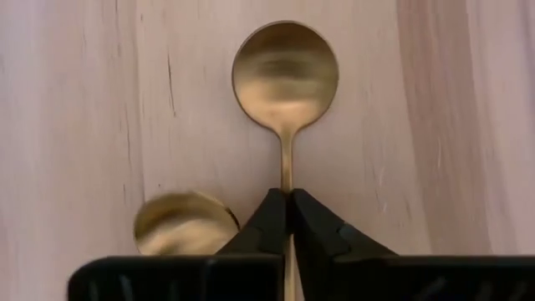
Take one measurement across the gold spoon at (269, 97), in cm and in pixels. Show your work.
Real size ≈ 3.4 cm
Opposite edges: (233, 81), (316, 118)
Size in pixels = sqrt((316 - 233)^2 + (118 - 81)^2) = 91 px
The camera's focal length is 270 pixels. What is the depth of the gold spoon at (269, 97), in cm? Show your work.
Distance = focal length * real size / size in pixels = 270 * 3.4 / 91 = 10.1 cm
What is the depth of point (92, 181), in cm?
10.6
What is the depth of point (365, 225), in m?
0.103
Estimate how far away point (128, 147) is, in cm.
10.6
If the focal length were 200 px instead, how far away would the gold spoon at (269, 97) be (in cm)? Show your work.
Distance = focal length * real size / size in pixels = 200 * 3.4 / 91 = 7.5 cm
